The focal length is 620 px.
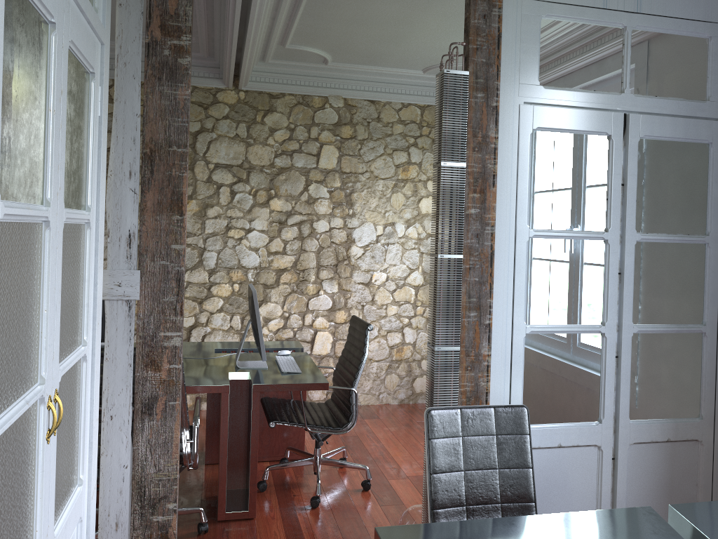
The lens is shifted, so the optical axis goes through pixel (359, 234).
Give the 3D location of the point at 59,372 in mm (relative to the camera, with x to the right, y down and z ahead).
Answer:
(-800, 367, 1657)

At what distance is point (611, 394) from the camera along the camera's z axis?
2878mm

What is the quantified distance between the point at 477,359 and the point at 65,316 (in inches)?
66.4

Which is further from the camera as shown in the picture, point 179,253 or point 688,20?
point 688,20

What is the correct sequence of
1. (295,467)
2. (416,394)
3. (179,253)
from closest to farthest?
(179,253)
(295,467)
(416,394)

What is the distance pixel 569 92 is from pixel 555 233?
639 millimetres

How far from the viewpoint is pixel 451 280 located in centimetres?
273

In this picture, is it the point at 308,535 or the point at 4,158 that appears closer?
the point at 4,158

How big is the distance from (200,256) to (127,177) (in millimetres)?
2915

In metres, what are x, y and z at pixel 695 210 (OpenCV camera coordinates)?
(1.62, -0.12, 2.99)

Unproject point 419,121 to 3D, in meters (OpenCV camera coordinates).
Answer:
(0.56, -1.05, 5.76)

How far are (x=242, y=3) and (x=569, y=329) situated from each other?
9.09 feet

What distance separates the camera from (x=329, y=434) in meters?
3.60

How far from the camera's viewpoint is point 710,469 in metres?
3.01

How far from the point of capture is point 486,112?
2.72 meters

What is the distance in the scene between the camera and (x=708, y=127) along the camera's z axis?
298 centimetres

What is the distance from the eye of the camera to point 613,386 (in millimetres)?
2881

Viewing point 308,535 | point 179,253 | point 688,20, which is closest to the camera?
point 179,253

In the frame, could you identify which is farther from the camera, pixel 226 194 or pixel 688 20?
pixel 226 194

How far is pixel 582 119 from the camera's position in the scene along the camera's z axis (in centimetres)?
283

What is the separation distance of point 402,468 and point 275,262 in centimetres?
213

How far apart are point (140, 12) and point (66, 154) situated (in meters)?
1.01

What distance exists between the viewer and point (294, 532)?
3.24 metres
